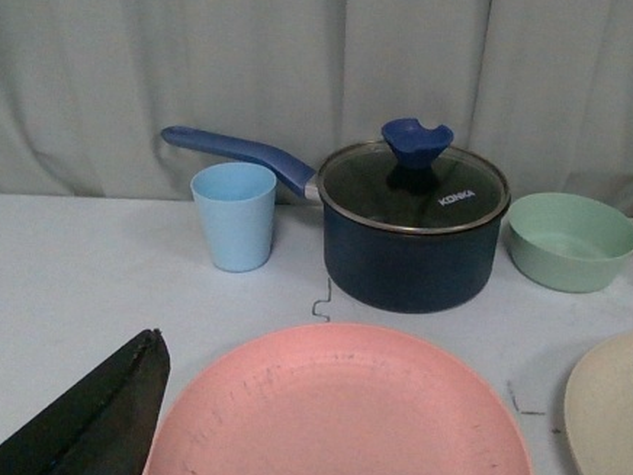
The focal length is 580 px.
- the surface at (594,159) distance from viewpoint: 59 cm
- the surface at (131,256) distance from viewpoint: 58 cm
- the surface at (55,99) distance from viewpoint: 58 cm
- the surface at (102,127) distance from viewpoint: 59 cm
- the surface at (174,474) distance from viewpoint: 36 cm
